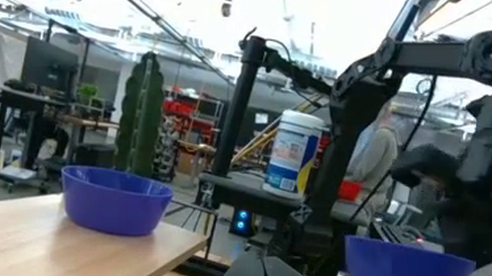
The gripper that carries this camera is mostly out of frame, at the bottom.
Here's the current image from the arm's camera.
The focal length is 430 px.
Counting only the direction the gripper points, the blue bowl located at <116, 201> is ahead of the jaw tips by 30.9 cm.
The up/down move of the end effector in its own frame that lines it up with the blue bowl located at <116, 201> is 9.3 cm down.
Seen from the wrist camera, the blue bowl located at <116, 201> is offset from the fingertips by 12.4 cm to the left.
